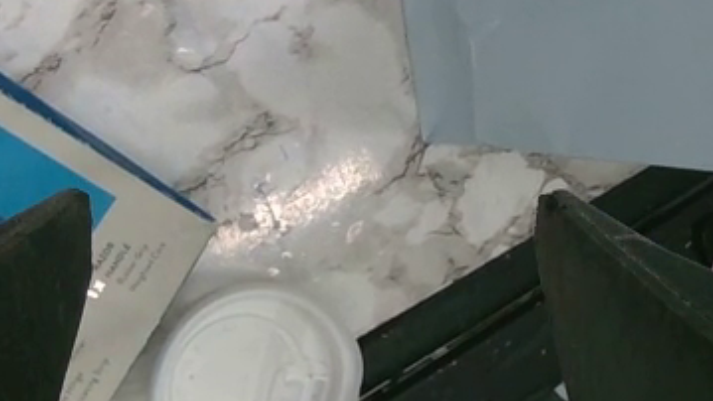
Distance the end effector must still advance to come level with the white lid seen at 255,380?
45mm
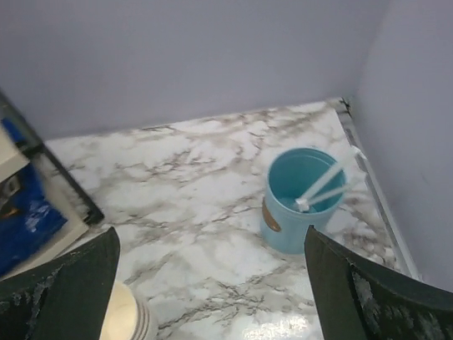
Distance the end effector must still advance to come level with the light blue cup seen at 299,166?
272mm
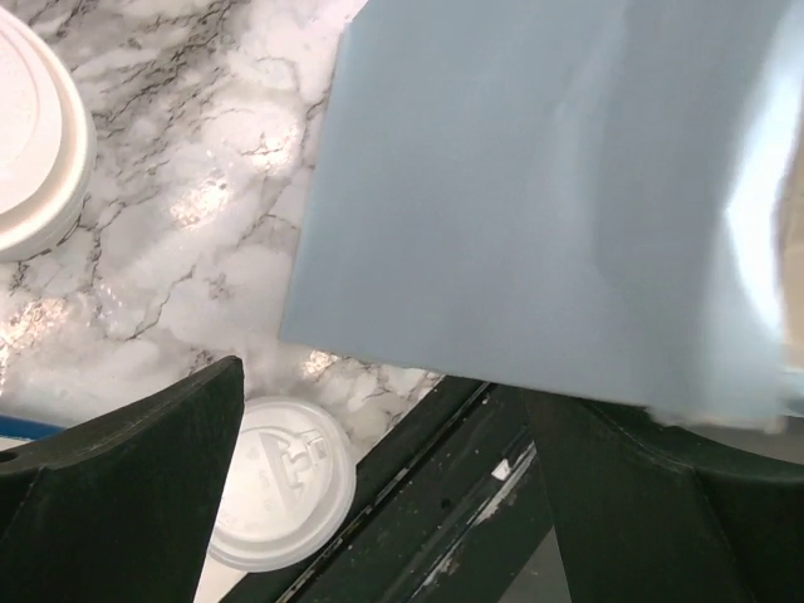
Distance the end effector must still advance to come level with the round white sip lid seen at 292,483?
22mm
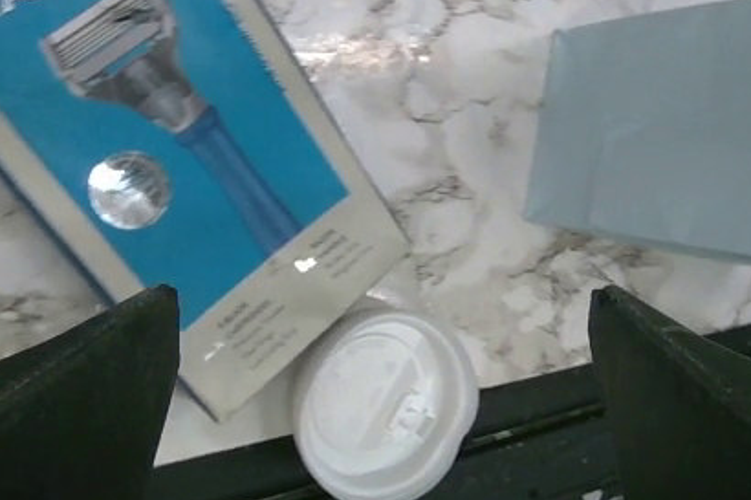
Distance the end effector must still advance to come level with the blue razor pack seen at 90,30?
129mm
